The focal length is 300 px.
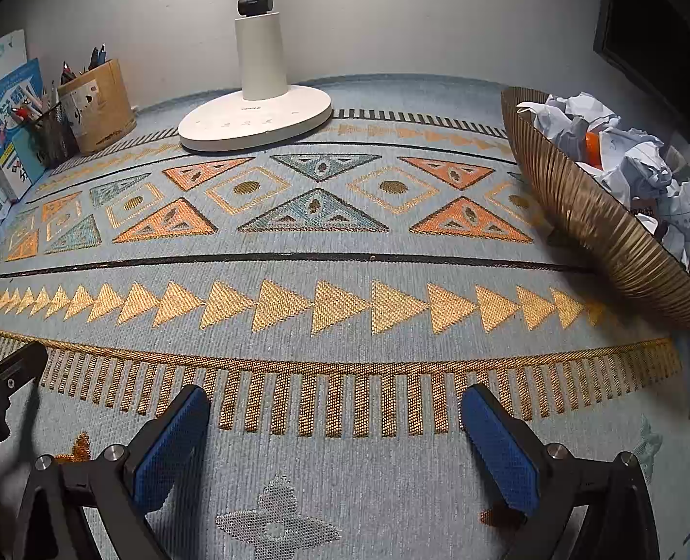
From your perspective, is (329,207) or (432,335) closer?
(432,335)

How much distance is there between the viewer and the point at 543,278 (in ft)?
0.50

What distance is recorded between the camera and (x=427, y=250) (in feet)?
0.53

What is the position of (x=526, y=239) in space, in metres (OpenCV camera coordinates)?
(0.121, -0.029, 0.172)

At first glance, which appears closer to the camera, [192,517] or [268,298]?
[192,517]

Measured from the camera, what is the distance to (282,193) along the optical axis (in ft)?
0.62

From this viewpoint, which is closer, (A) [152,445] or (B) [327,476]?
(A) [152,445]

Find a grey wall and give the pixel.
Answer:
(379, 16)

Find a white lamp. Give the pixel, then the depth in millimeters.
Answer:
[255,118], 236 millimeters

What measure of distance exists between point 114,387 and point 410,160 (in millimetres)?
247

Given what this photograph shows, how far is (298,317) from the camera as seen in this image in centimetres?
13.2

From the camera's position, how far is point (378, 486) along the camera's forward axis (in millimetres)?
89

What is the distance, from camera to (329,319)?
13.2 cm

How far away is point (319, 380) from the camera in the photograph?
0.376 ft

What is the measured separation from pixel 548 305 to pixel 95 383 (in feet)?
0.80

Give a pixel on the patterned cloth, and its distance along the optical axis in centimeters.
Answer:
[330,268], 15.0 centimeters

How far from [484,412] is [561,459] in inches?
1.39

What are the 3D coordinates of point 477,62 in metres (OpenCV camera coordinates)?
(0.176, -0.291, 0.290)

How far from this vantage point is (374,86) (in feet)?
1.06

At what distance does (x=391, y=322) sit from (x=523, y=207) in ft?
0.49
